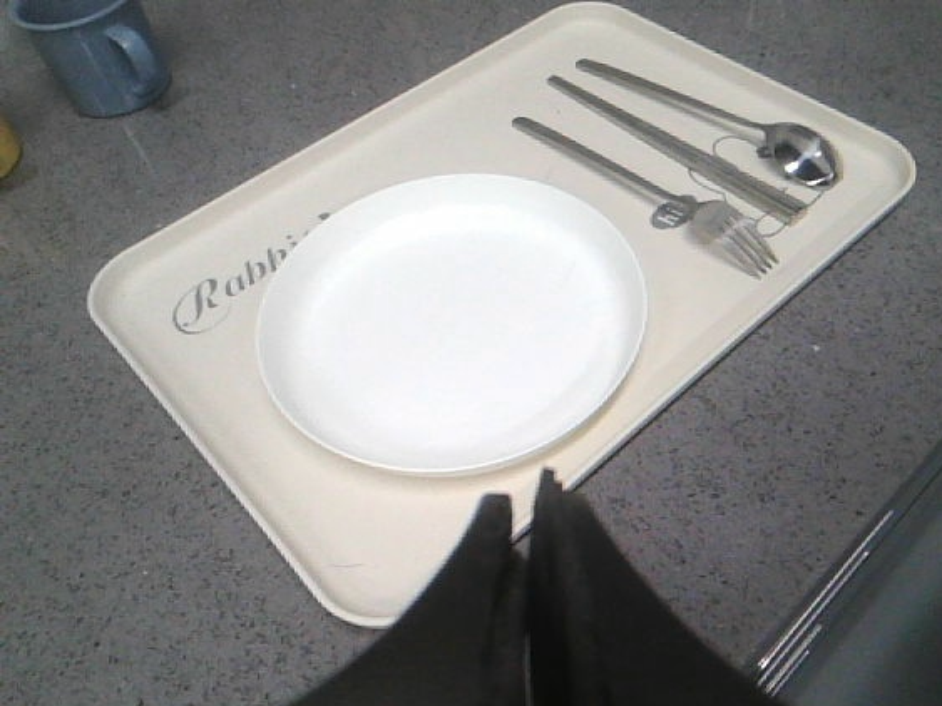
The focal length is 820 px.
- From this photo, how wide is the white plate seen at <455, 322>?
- Maybe 18.2 cm.
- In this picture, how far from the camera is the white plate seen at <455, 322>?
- 40.2 cm or so.
